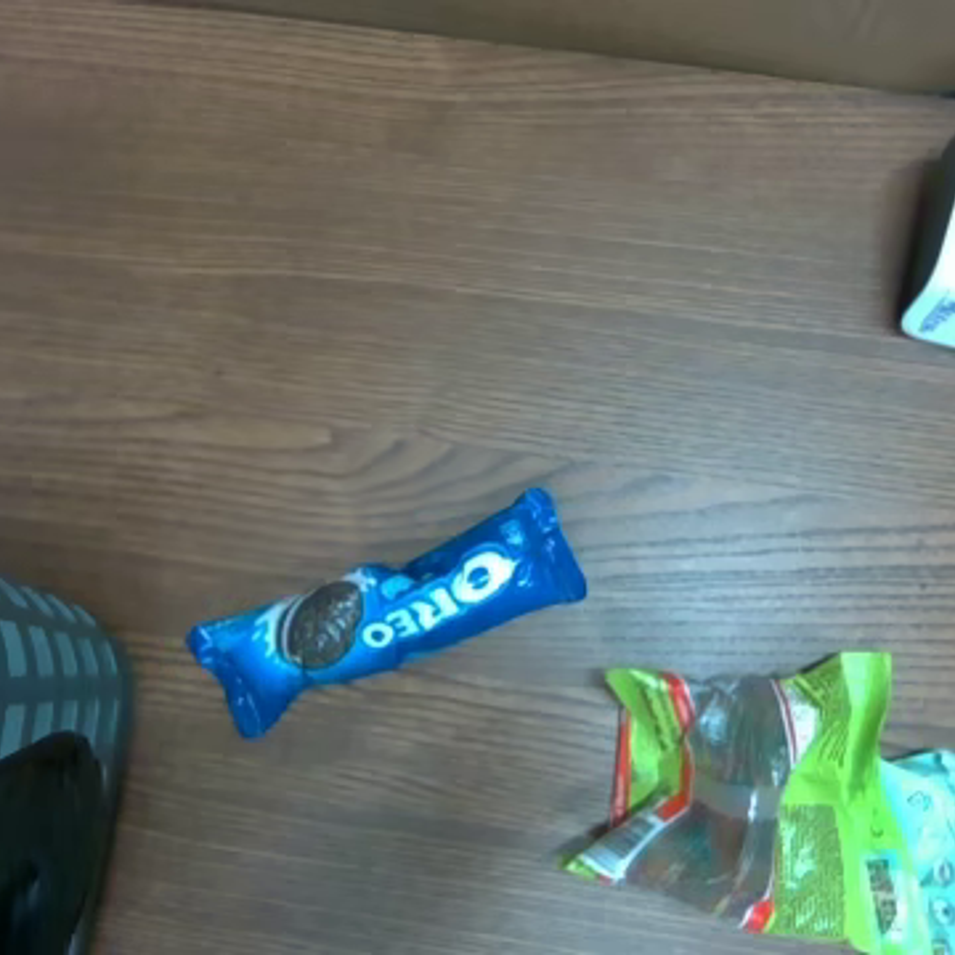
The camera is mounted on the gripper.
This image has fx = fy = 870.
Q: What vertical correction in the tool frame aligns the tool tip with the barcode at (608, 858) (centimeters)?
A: Down 25.7 cm
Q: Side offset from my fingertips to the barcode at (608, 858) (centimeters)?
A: Right 3.1 cm
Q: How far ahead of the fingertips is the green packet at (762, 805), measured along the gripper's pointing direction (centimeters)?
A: About 20.9 cm
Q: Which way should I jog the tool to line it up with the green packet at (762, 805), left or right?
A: Right
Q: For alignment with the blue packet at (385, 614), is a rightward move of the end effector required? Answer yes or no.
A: No
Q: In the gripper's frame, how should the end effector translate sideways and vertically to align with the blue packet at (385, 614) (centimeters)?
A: Left 7.7 cm and down 17.4 cm
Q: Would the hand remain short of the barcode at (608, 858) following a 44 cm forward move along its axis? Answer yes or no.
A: No
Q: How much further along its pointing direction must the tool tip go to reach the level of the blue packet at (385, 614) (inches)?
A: About 11.1 in
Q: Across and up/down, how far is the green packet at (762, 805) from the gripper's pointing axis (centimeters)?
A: Right 9.8 cm and down 22.6 cm
